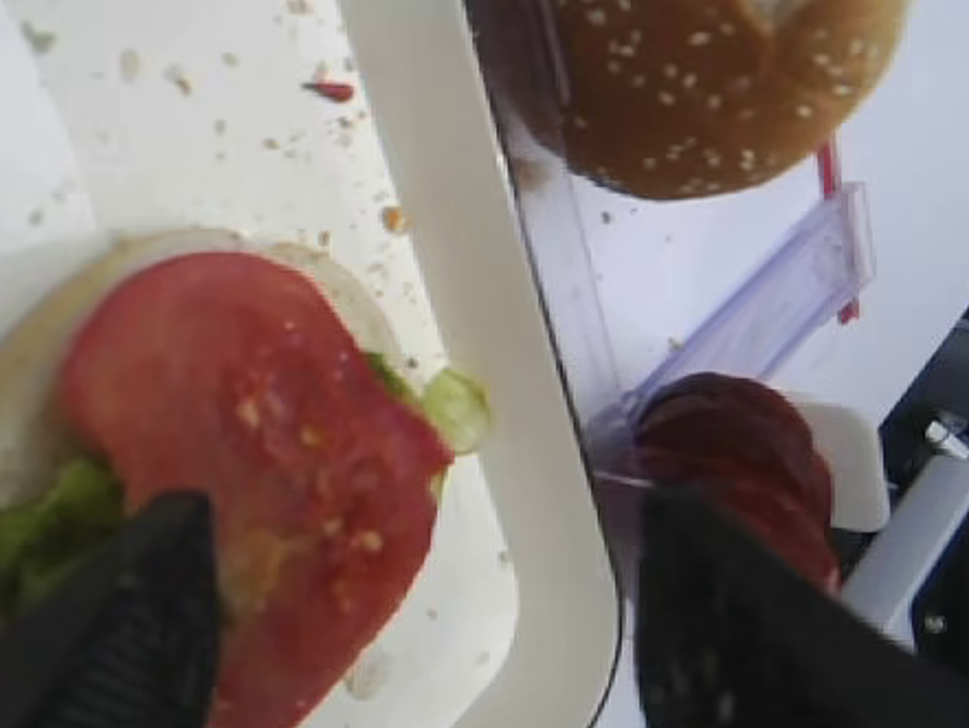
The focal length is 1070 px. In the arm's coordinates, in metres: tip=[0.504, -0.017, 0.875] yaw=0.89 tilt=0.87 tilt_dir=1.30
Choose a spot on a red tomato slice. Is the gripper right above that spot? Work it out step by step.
Red tomato slice: pixel (247, 438)
Spot straight below the gripper: (165, 498)
Error right in the picture ≈ 0.014 m
Error up in the picture ≈ 0.007 m
Picture right, in the arm's axes = (cos(yaw), sin(yaw)) = (cos(0.89), sin(0.89)) = (0.629, 0.777)
Picture up, in the arm's axes = (-sin(yaw), cos(yaw)) = (-0.777, 0.629)
Move = error right × picture right + error up × picture up = 0.014 × (0.629, 0.777) + 0.007 × (-0.777, 0.629) = (0.003, 0.015) m
Target = tip + move = (0.504, -0.017) + (0.003, 0.015) = (0.507, -0.002) m
Distance to move = √(0.003² + 0.015²) = 0.015 m
Lined up (within 0.02 m)? 0.015 < 0.02, so yes
